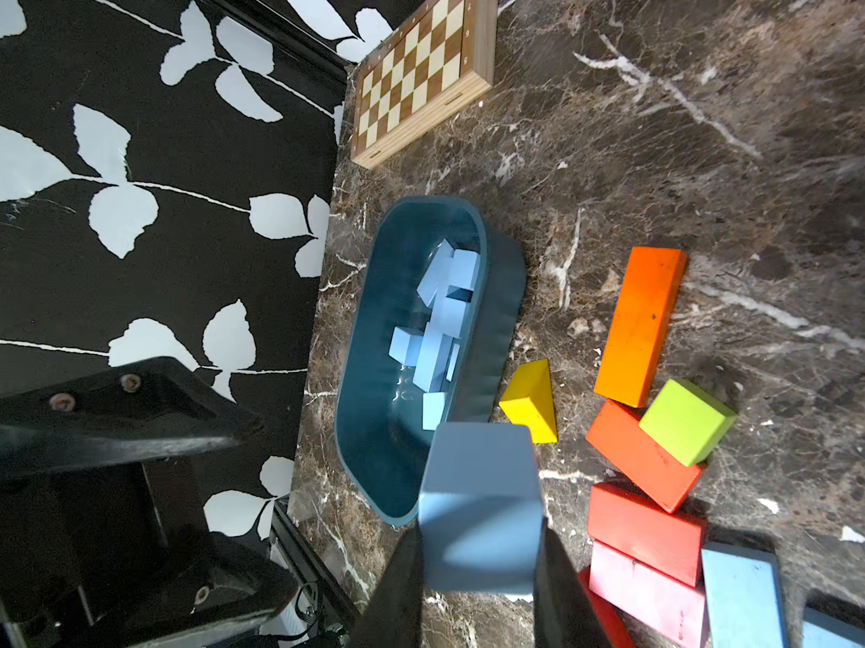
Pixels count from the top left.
<question>Can you tell how far the red block at (666, 480) is from the camera?</question>
<answer>Approximately 19.9 cm.</answer>
<question>Which lies at a shorter distance from the camera: the cube at (687, 422) or the blue block at (482, 522)?</question>
<answer>The blue block.</answer>
<question>What's the actual width across the blue block at (482, 522)?</question>
<answer>Approximately 3.0 cm.</answer>
<question>Estimate the real-world distance between the blue block at (482, 522) and the red block at (666, 480).</question>
<answer>Approximately 15.4 cm.</answer>
